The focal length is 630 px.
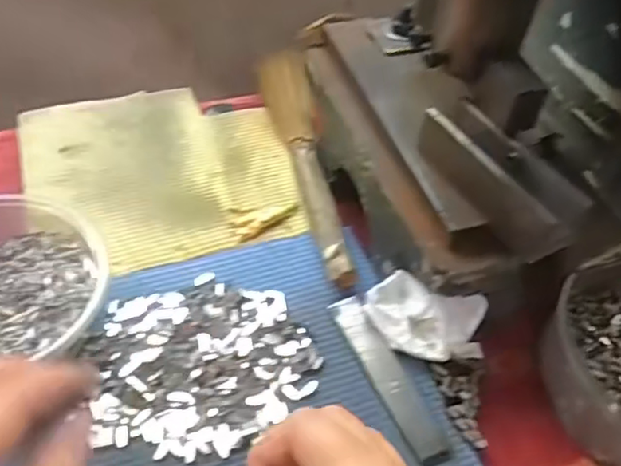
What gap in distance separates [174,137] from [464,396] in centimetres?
26.8

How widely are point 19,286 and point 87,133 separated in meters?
0.160

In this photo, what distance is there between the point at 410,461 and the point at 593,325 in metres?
0.149

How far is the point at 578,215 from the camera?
28.7cm

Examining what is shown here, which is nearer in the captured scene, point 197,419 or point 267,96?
point 197,419

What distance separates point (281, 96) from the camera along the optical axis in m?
0.480

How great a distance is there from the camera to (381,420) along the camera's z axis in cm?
32.1

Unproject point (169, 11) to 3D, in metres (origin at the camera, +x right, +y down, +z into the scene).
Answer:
(-0.144, -0.226, 0.639)

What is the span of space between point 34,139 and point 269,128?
168 mm

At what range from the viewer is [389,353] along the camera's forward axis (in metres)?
0.342

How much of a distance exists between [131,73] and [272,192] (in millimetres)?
321

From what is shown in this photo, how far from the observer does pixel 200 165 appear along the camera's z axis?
0.438 m

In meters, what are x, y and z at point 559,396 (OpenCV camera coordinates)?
(0.134, 0.088, 0.338)

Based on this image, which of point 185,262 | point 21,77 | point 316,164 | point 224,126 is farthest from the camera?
point 21,77

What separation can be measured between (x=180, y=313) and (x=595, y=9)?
11.54 inches

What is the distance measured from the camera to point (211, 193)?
0.419 m

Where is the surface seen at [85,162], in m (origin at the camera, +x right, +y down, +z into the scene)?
(-0.155, -0.049, 0.432)

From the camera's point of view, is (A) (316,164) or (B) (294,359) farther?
(A) (316,164)

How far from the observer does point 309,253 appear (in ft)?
1.297

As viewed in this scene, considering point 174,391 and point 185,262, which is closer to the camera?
point 174,391

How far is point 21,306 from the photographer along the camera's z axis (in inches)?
12.44

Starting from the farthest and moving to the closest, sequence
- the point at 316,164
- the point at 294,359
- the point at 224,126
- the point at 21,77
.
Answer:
the point at 21,77 → the point at 224,126 → the point at 316,164 → the point at 294,359

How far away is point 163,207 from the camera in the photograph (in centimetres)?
40.4
